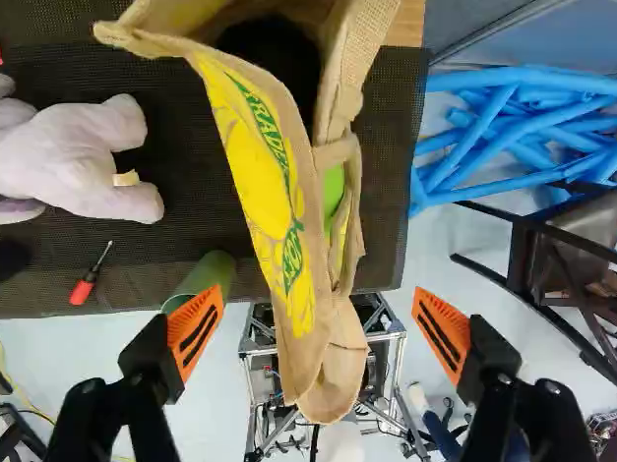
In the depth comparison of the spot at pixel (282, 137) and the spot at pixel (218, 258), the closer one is the spot at pixel (282, 137).
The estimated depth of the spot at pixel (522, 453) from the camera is 113.3cm.
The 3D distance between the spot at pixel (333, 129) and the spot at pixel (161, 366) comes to 18.5cm.
